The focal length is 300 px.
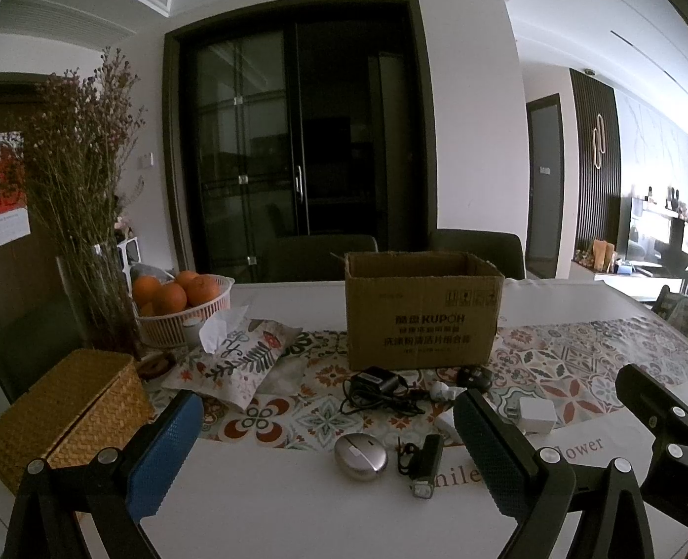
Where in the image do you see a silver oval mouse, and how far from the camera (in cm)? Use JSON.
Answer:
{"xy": [360, 457], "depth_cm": 26.7}

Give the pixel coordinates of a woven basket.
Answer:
[68, 412]

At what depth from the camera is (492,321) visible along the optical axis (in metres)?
0.415

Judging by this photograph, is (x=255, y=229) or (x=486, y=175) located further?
(x=255, y=229)

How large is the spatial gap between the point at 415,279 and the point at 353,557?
1.091ft

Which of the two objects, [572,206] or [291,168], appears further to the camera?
[572,206]

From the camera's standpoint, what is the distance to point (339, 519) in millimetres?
220

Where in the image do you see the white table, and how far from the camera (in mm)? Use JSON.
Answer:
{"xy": [322, 528], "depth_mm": 211}

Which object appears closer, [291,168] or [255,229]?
[291,168]

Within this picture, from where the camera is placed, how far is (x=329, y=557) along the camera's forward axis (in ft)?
0.591

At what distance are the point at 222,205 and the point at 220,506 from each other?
1773 millimetres

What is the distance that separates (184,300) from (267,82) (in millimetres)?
1543

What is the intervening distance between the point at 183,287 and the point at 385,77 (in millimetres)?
1701

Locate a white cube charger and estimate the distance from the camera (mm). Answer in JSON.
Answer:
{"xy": [537, 413], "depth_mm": 299}

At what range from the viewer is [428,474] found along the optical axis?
239 millimetres

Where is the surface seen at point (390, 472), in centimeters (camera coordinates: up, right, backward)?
(-20.4, 5.2, -27.3)

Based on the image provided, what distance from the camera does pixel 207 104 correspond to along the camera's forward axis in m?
1.514

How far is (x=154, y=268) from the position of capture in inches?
65.16

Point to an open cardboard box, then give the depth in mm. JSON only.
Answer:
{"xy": [423, 311], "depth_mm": 410}

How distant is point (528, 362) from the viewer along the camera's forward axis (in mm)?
440

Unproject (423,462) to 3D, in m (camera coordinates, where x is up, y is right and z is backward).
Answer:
(-0.179, 0.082, -0.256)

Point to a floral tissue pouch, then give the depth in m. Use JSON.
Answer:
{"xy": [238, 360], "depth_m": 0.389}

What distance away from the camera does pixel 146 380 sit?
389 millimetres
